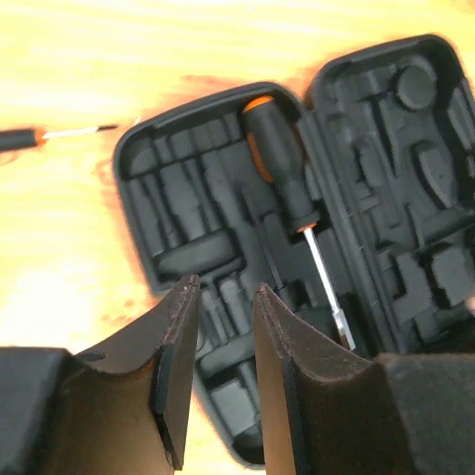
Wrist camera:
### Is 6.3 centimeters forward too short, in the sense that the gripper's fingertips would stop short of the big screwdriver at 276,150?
yes

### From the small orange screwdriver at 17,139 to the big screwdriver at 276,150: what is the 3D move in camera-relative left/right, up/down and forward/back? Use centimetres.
right: 16.7, down: 0.3 and forward: 2.3

